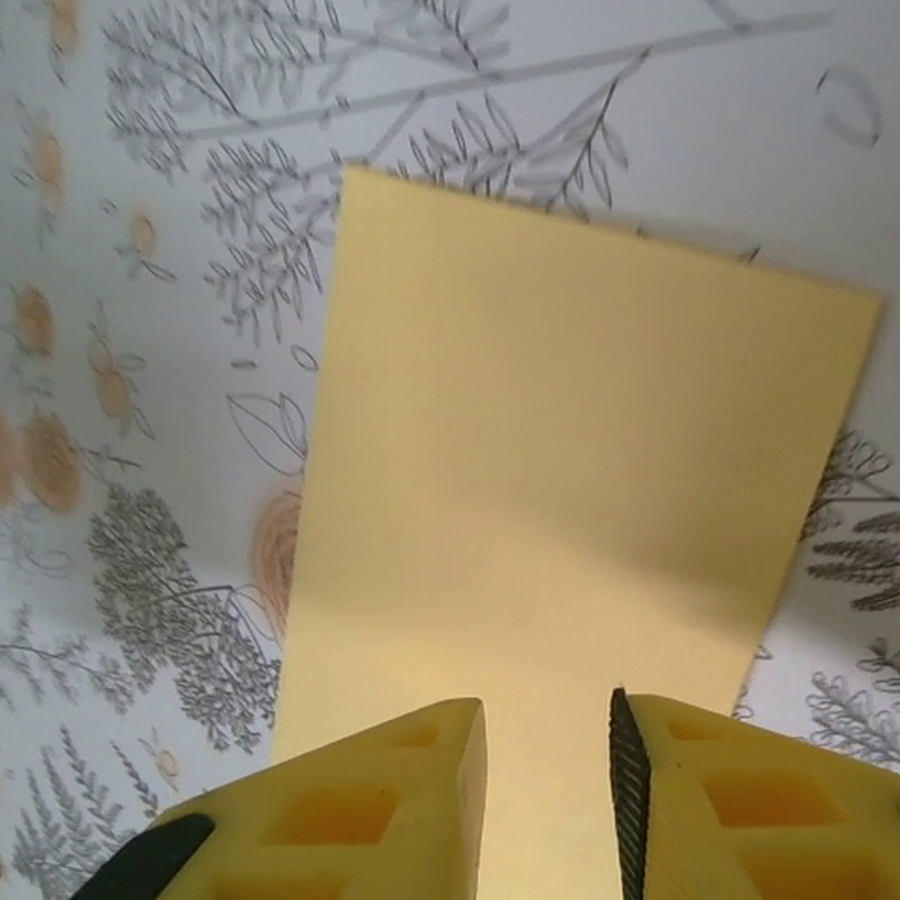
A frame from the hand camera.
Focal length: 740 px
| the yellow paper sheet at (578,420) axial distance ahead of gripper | 3.9 centimeters. |
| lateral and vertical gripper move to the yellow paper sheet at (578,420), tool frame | Right 0.5 centimeters, up 2.6 centimeters. |
